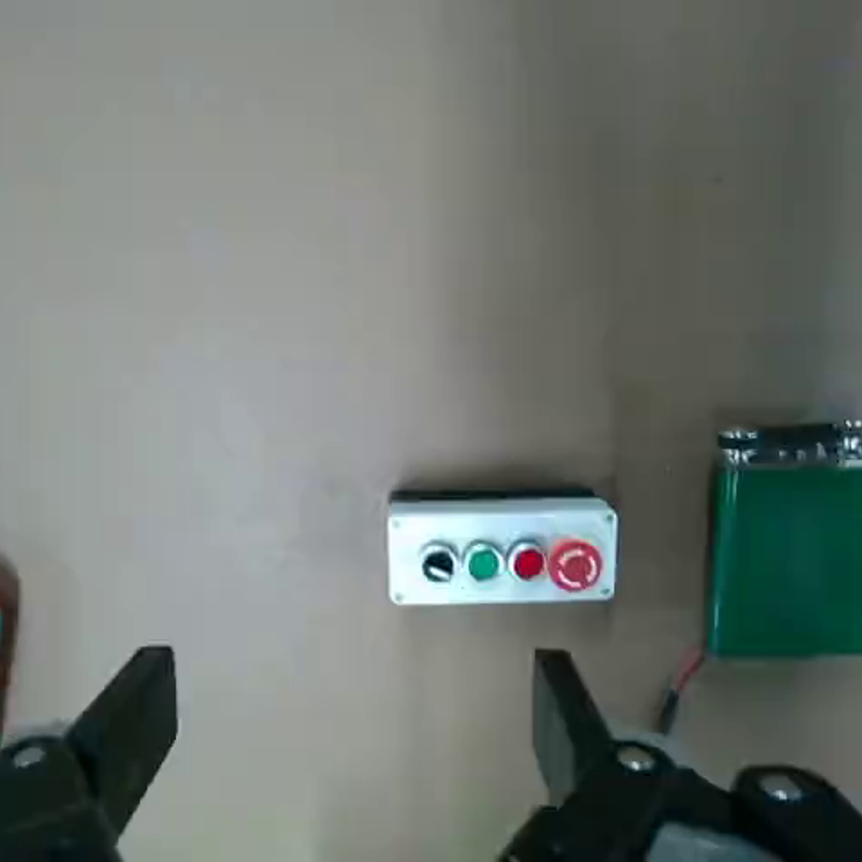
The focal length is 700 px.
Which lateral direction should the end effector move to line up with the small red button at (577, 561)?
right
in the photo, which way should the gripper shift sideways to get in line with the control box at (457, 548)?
right
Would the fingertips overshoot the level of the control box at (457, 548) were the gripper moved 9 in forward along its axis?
no
